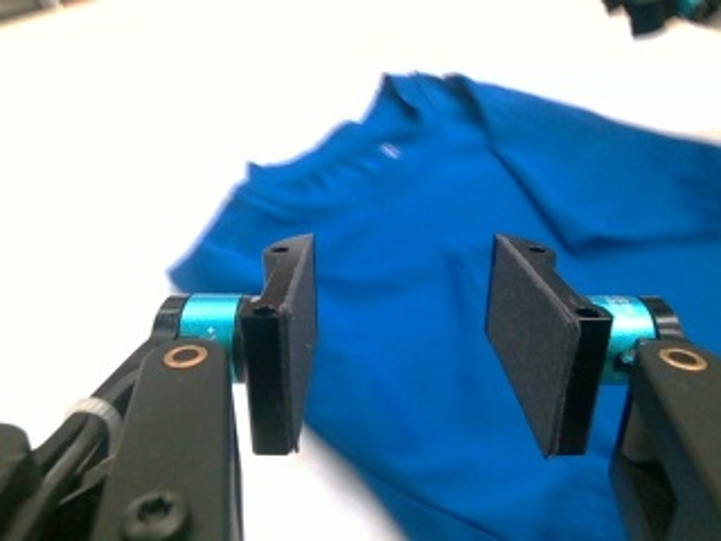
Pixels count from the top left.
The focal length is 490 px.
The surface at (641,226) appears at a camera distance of 24.3 cm.
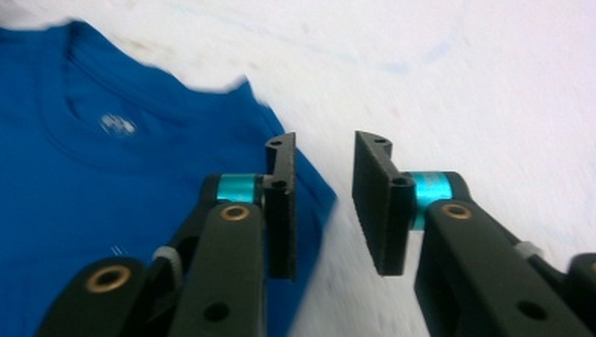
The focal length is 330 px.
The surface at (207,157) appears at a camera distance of 14.4 cm.
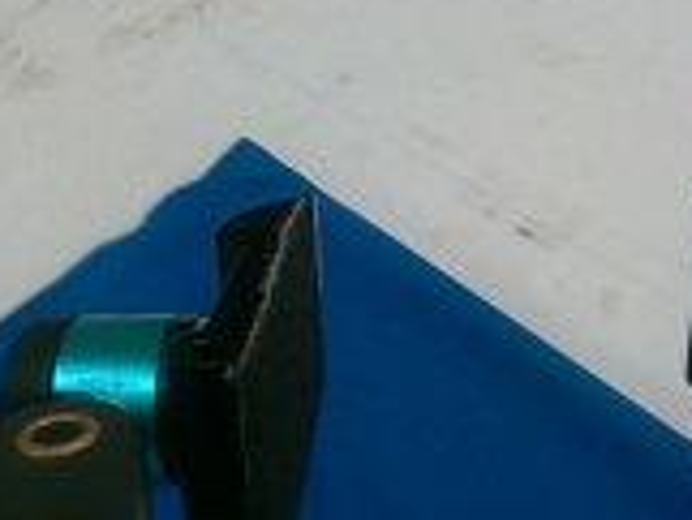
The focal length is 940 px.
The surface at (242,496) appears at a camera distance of 8.2 cm.
